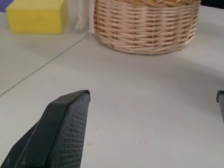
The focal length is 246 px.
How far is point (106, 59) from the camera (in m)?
0.411
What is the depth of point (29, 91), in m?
0.333
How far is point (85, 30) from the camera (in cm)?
50.6
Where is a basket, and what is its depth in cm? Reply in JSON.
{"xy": [146, 18], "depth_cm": 39.0}
